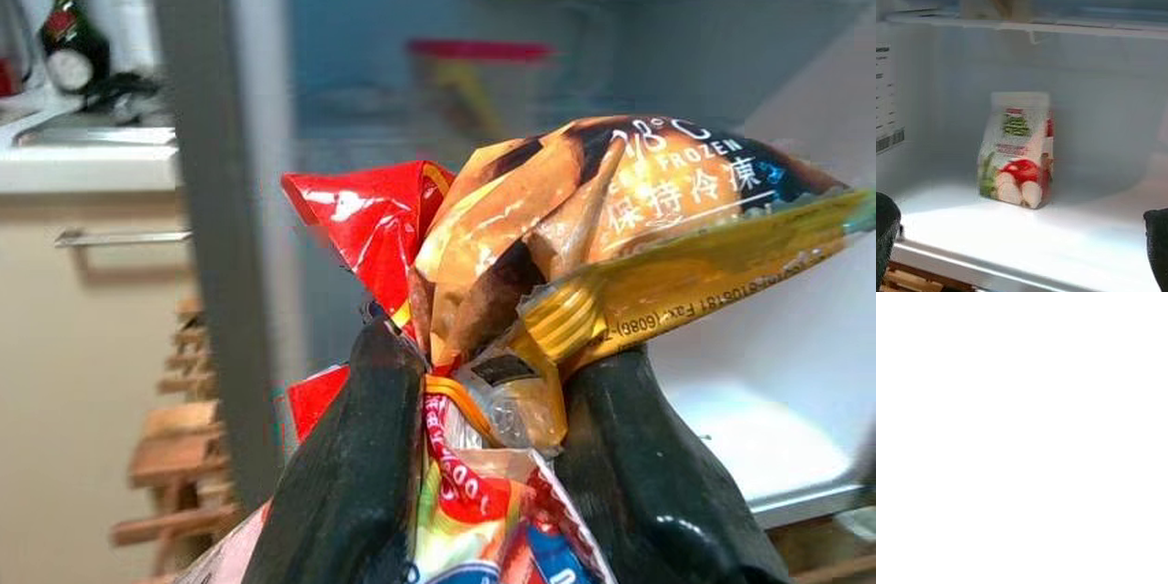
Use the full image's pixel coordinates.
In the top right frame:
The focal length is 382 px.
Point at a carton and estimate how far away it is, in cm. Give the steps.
Pixel: (1018, 149)
Edges: (1014, 92), (1014, 205)
Apparent size = 205 - 92 = 113 px
Real size: about 12.0 cm
Depth = focal length * real size / apparent size = 382 * 12.0 / 113 = 40.6 cm
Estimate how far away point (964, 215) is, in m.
0.392
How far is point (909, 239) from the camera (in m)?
0.358
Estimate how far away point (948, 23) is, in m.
0.362
